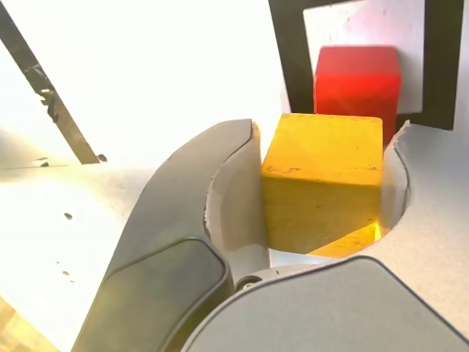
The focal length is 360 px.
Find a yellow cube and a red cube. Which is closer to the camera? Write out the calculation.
Yellow cube: at (322, 178), depth ≈ 11.5 cm
Red cube: at (359, 82), depth ≈ 16.3 cm
Depths: 11.5 < 16.3
Closer to the camera: yellow cube
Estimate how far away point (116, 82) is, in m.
0.247
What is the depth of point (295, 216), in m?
0.124
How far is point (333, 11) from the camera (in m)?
0.191
